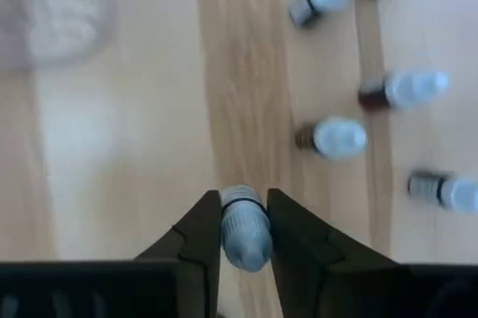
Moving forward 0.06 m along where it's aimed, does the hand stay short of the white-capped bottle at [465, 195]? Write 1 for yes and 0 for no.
0

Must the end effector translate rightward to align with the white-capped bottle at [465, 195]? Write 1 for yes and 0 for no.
1

